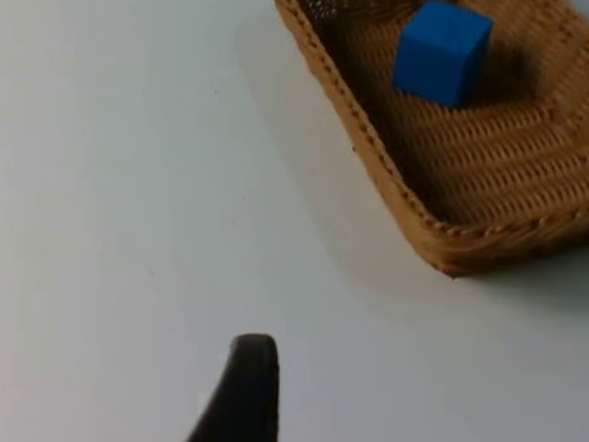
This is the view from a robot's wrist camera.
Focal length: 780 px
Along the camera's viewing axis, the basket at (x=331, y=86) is 51.8 cm out.
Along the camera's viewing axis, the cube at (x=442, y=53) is 54.8 cm out.
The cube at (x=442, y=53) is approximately 6.2 cm in width.
